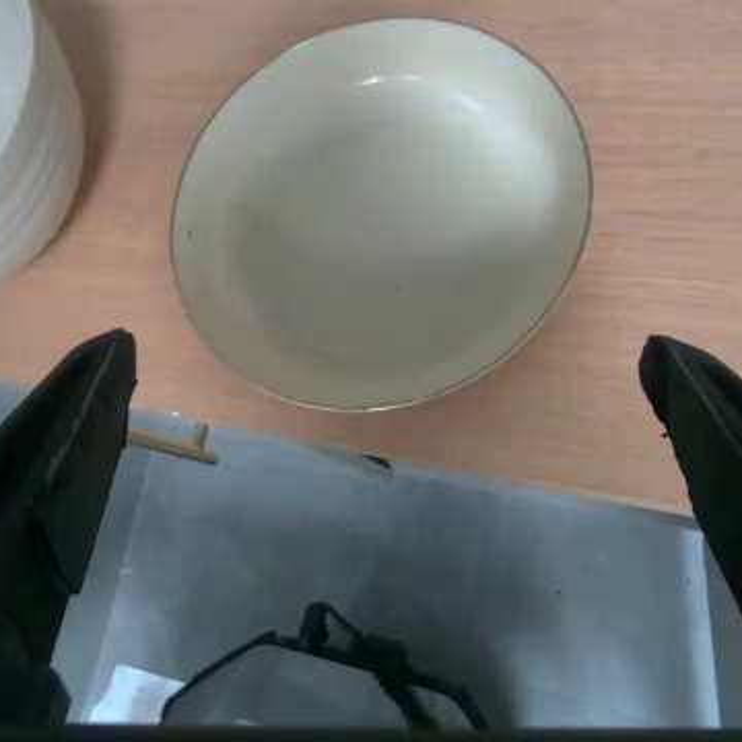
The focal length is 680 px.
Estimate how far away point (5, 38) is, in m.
0.261
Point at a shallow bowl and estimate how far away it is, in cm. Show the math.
Position in the image: (382, 207)
Edges: (172, 215), (590, 215)
Apparent size = 590 − 172 = 418 px
Actual size ≈ 14.9 cm
Distance from the camera = focal length × actual size / apparent size = 680 × 14.9 / 418 = 24.2 cm
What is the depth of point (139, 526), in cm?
109.1
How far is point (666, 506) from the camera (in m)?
0.203
